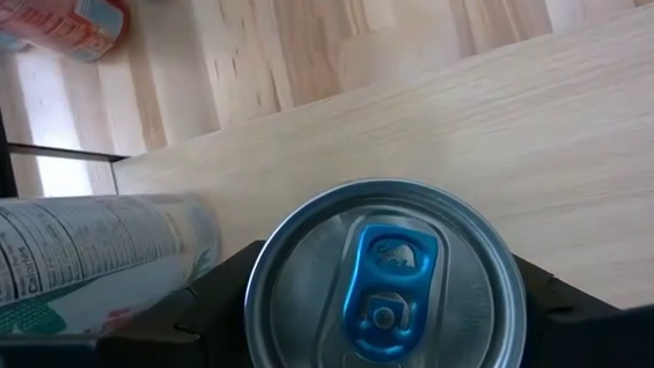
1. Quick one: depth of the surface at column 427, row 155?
205 millimeters or so.
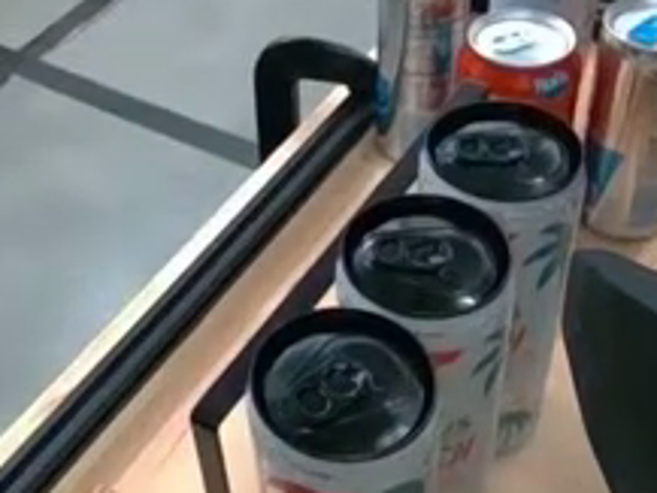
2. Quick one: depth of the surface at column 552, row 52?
539 millimeters or so.
